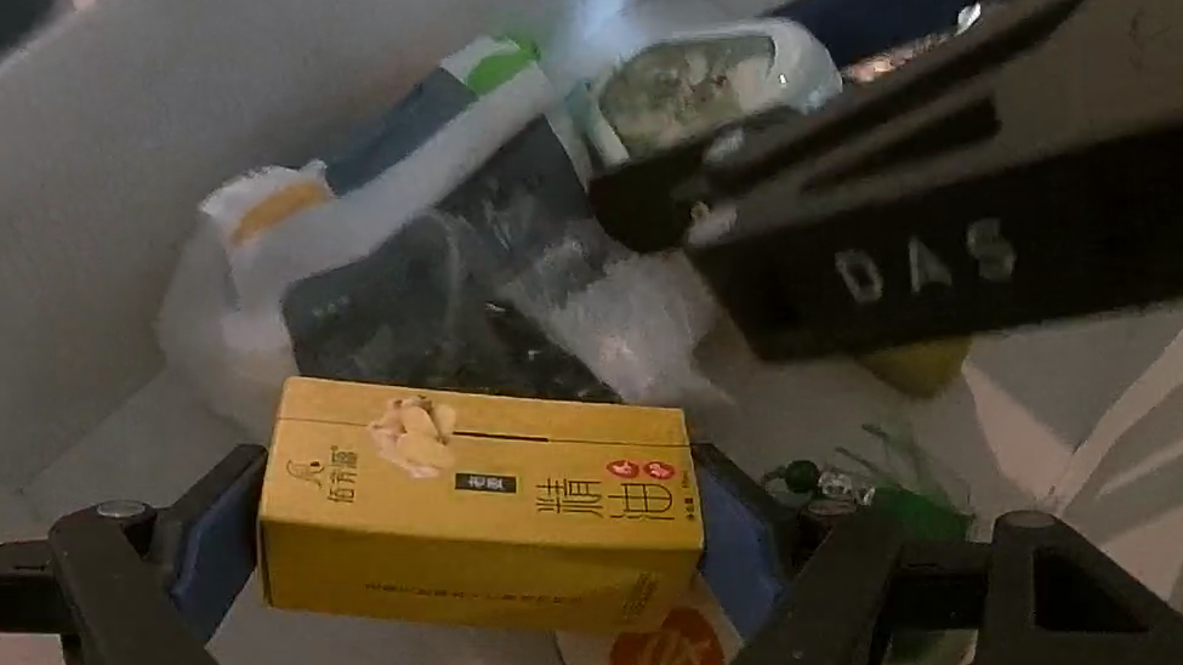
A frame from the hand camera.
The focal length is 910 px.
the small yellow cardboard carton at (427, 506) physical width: 3.5 cm
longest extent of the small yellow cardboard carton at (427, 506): 6.3 cm
